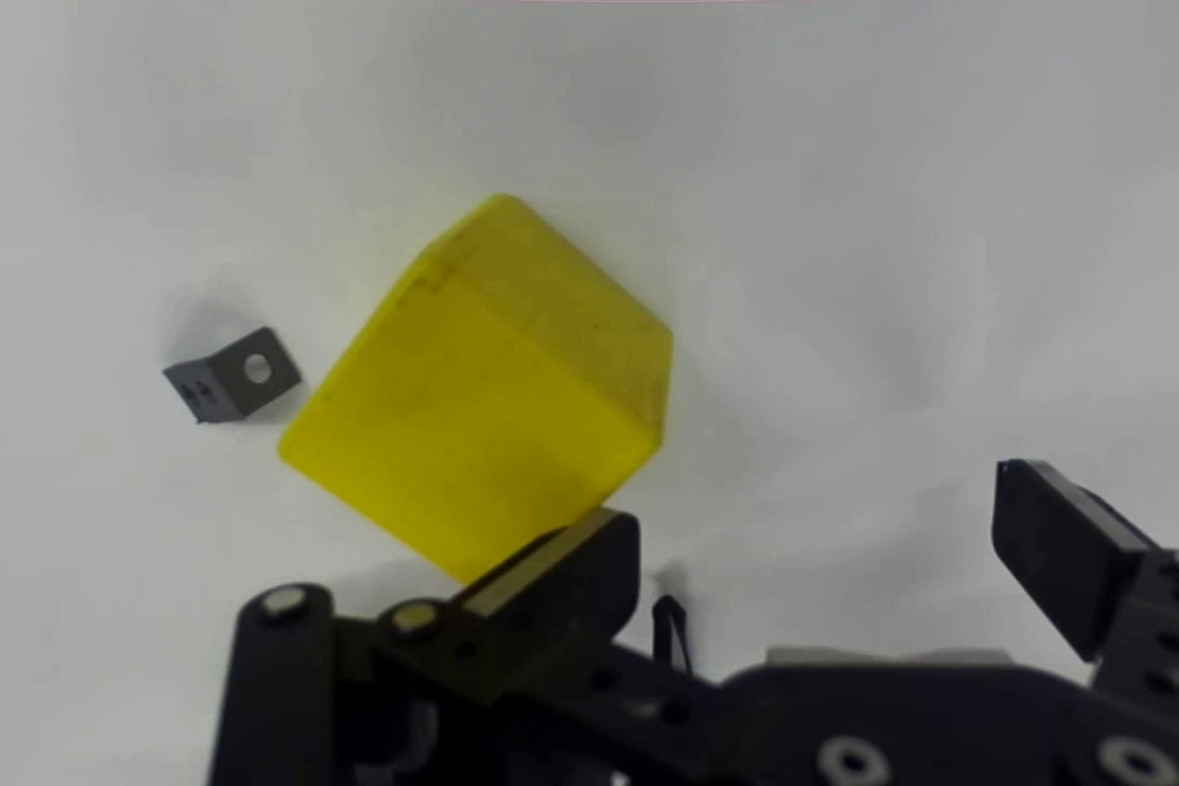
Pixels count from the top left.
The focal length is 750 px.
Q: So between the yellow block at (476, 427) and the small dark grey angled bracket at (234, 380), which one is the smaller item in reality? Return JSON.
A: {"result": "small dark grey angled bracket"}
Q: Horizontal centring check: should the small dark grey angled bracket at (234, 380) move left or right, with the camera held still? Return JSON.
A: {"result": "right"}
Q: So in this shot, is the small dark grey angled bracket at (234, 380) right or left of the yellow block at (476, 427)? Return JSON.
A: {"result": "left"}
